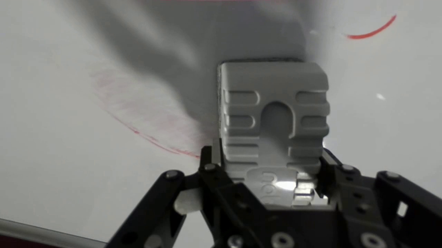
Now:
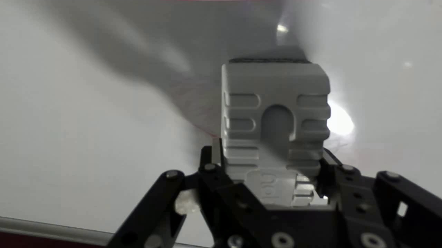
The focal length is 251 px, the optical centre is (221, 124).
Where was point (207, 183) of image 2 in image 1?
on the gripper
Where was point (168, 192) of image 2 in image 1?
on the gripper
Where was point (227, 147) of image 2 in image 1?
moved
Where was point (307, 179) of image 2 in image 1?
moved
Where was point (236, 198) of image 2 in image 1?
on the gripper
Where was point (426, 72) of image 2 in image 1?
hidden
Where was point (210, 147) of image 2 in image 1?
on the gripper
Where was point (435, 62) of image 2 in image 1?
hidden
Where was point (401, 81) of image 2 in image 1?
hidden
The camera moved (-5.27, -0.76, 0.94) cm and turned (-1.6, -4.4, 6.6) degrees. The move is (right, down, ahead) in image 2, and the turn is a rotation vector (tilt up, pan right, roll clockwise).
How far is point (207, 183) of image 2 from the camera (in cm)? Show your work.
In image 1: it moves with the camera, so can't triangulate
Depth by eye ~ 11.3 cm
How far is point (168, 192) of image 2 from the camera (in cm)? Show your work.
In image 1: it moves with the camera, so can't triangulate
Depth by eye ~ 10.4 cm
